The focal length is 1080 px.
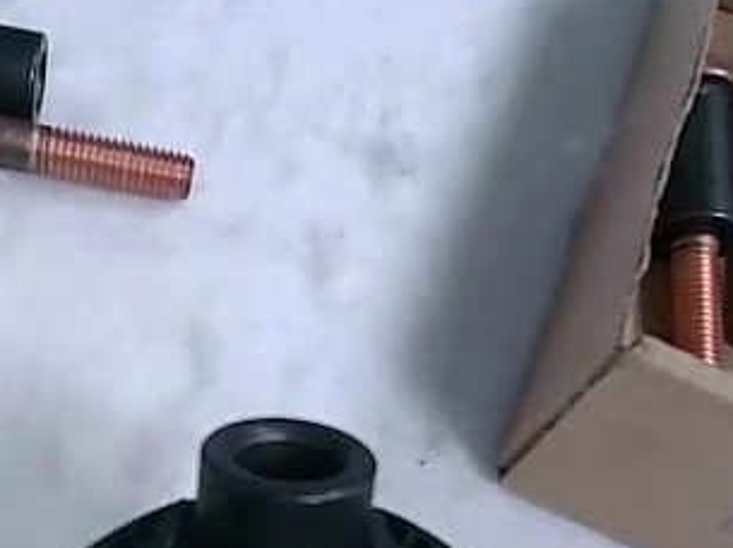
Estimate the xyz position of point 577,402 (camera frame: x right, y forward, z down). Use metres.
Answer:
(0.031, 0.159, 0.019)

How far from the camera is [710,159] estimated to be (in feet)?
0.717

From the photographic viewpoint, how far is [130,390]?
18.6 centimetres

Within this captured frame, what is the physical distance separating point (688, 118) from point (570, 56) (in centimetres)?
4.3

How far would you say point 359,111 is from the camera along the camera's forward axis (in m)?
0.235

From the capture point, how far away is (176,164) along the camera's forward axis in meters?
0.202

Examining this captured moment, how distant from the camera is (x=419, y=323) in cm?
20.7

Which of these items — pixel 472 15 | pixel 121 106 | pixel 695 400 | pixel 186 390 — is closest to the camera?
pixel 695 400

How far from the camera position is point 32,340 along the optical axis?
187 mm

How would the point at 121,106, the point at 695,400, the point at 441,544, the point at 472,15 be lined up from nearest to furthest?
1. the point at 441,544
2. the point at 695,400
3. the point at 121,106
4. the point at 472,15

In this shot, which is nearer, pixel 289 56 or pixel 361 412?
pixel 361 412

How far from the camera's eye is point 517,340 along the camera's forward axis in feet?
0.687

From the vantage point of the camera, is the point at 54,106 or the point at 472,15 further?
the point at 472,15

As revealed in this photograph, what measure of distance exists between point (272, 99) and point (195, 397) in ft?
0.241

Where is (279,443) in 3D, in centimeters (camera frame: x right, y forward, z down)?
(-1.0, 12.7, 2.0)

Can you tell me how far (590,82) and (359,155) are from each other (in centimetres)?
6.2

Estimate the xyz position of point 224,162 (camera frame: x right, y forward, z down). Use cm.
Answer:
(-2.8, 22.0, -2.2)

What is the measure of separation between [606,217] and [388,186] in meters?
0.046

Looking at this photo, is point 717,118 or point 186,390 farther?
point 717,118

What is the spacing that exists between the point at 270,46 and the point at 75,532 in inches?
4.65

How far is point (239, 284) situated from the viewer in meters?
0.203

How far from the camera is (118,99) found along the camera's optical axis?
0.732 feet

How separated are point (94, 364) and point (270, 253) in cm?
4.1
